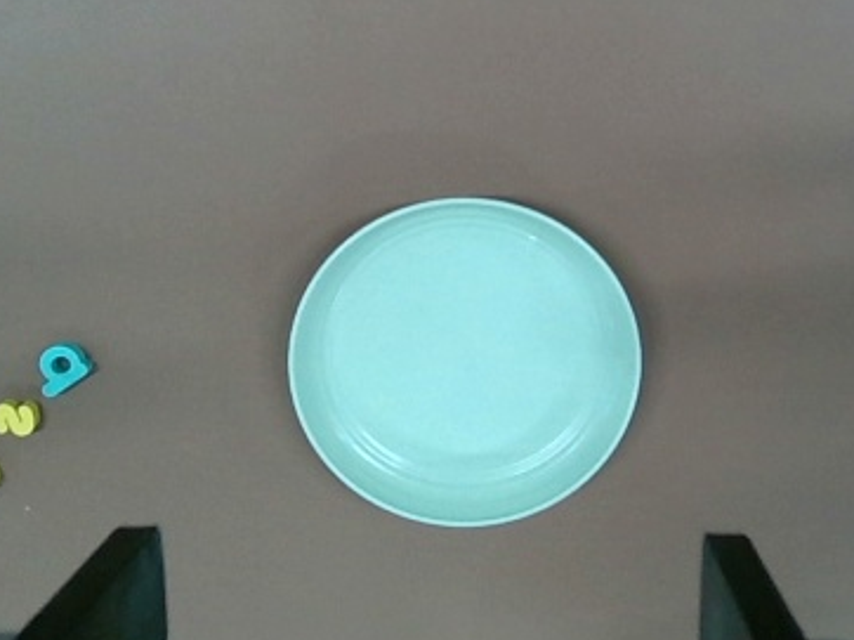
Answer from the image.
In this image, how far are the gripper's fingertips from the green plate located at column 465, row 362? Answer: It's 0.371 m.
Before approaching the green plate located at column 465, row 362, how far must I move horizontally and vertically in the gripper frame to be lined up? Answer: Shift 0.006 m to the left and 0.065 m down.
